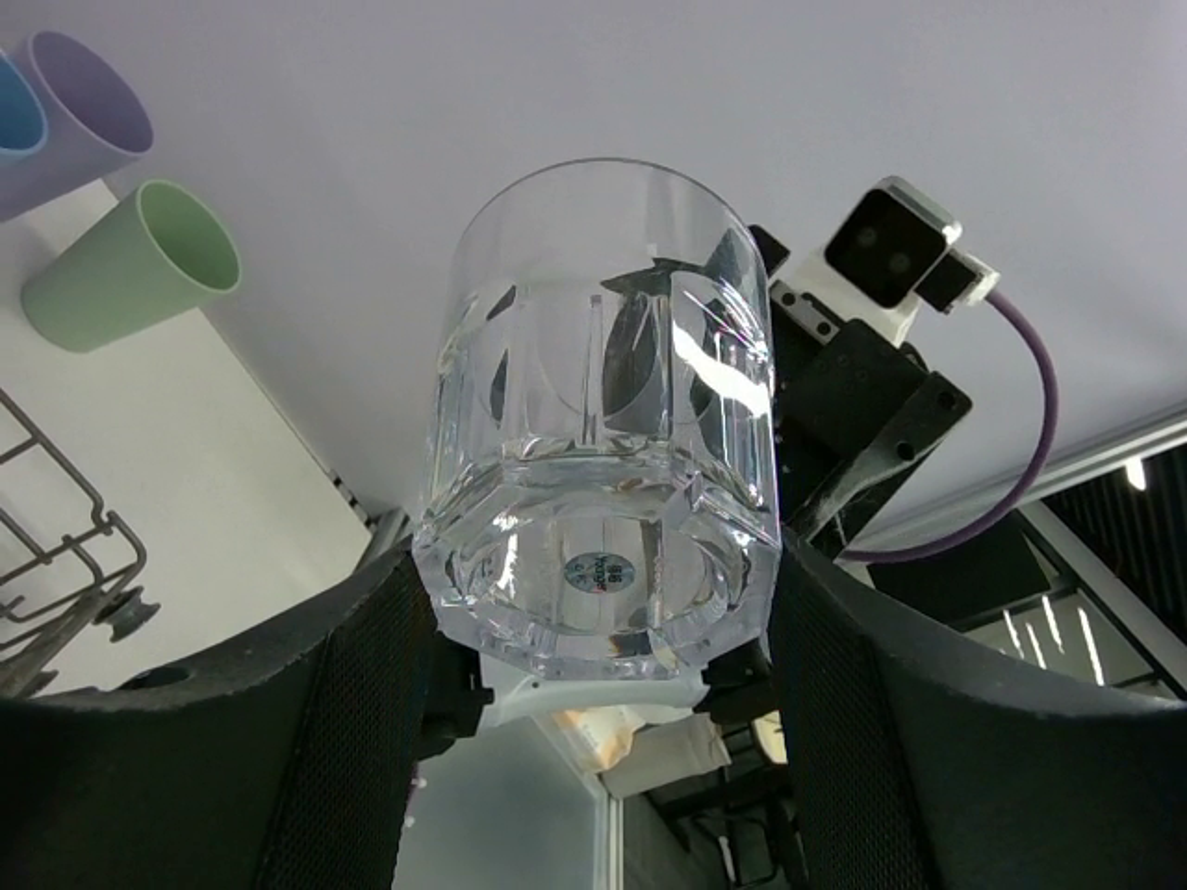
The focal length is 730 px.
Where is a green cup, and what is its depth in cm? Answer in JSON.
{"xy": [158, 258], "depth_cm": 47.6}
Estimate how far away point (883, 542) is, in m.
0.892
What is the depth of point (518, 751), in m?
0.900
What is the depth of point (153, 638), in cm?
49.7
